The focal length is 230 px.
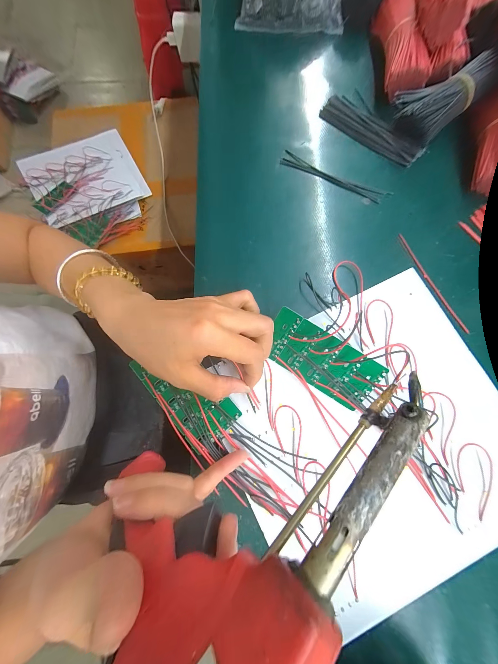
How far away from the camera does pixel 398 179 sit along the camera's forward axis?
0.807ft

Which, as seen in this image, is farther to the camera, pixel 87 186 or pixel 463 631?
pixel 87 186

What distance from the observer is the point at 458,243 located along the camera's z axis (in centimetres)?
23.0

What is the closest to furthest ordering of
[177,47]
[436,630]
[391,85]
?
[436,630]
[391,85]
[177,47]

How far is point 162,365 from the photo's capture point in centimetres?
16.2

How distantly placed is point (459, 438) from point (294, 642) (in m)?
0.21

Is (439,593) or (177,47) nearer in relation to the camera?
(439,593)

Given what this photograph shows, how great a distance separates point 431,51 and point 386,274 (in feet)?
0.82

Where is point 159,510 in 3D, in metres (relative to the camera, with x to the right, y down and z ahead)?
(-0.050, 0.102, 0.130)

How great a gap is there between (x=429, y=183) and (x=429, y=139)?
0.04 meters

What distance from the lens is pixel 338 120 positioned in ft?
0.84

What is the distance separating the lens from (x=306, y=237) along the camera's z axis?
23.4cm

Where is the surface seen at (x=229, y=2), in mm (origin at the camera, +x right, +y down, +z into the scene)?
(-22, -396, 277)

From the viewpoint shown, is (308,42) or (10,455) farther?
(308,42)

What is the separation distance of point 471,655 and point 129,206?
85.1 cm

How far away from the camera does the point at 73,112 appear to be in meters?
0.66

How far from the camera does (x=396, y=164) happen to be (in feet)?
0.81

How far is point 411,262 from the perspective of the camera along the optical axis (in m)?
0.23

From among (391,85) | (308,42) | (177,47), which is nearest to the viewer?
(391,85)

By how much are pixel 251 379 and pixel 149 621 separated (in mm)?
125

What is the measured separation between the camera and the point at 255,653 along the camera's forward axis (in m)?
0.07

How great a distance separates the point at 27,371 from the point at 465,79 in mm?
482

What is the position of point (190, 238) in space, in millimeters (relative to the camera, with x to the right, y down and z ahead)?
(-137, -220, 545)
